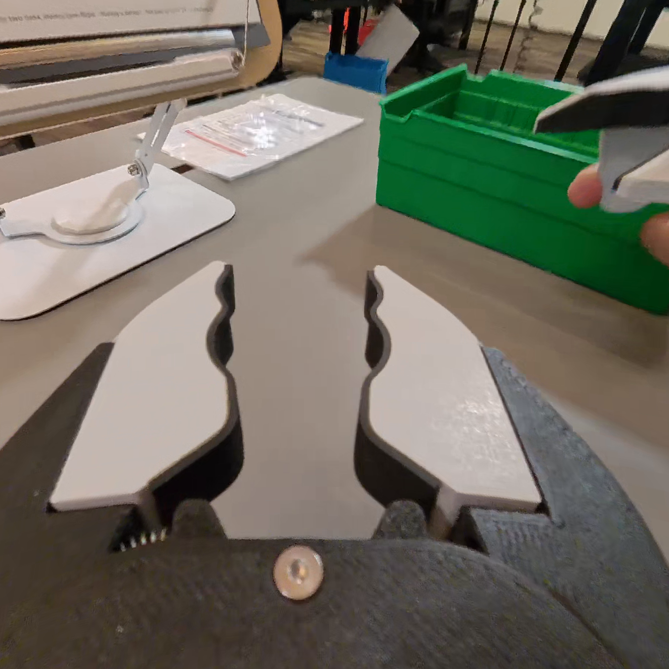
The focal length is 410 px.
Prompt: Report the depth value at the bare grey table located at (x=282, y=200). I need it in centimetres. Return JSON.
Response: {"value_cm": 41.5}

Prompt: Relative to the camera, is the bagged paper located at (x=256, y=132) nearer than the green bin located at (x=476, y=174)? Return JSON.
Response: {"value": false}

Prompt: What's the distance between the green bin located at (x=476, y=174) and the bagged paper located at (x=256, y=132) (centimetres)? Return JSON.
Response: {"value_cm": 33.1}

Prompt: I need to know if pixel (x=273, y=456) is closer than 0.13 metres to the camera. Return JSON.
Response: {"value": false}

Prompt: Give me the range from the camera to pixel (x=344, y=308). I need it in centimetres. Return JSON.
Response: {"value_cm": 31.1}

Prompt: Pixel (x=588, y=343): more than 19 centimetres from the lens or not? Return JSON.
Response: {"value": true}

